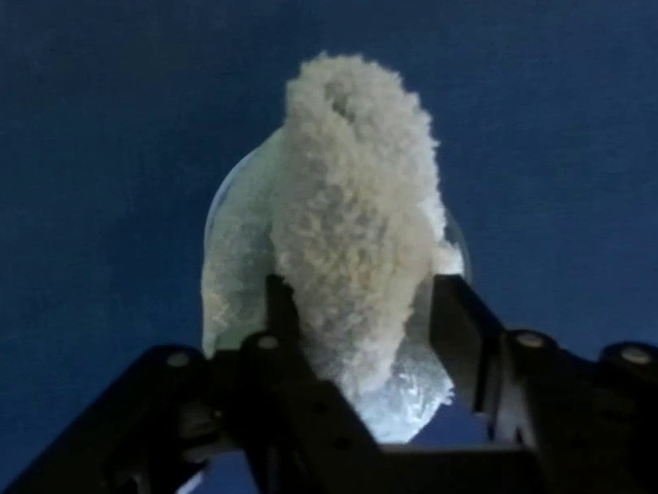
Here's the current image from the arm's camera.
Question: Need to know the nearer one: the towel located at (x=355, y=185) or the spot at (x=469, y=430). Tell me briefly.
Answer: The towel located at (x=355, y=185), I think.

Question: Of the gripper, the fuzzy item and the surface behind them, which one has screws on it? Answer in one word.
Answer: Gripper

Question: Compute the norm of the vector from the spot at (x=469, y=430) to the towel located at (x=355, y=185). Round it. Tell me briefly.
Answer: Roughly 8 inches in a straight line.

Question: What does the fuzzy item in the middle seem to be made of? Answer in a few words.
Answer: Soft, fluffy fabric

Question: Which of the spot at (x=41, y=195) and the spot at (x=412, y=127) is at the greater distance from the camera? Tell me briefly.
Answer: The spot at (x=41, y=195), by depth.

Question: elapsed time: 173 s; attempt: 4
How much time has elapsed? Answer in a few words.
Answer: 173 seconds

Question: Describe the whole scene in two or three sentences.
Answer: A dark gripper reaches in from the bottom of the view toward a fluffy, off-white cloth. Behind the cloth is a pale, rounded, partly see-through object. The background is a plain dark blue surface.

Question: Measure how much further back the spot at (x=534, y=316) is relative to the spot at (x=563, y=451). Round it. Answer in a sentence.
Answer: My estimate is 9 inches.

